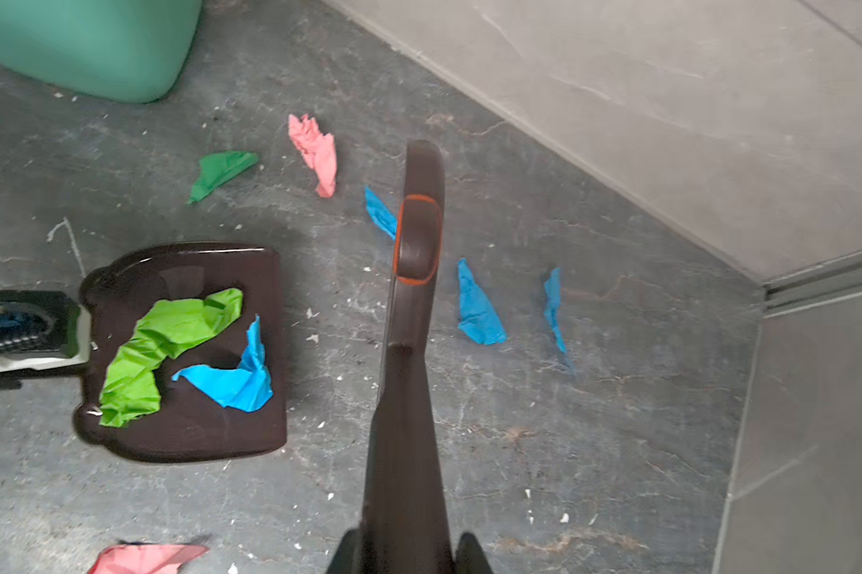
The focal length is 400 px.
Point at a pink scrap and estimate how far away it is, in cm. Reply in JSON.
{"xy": [312, 142], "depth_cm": 44.5}
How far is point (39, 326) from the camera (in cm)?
20.7
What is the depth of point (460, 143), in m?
0.496
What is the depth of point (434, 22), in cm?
48.1
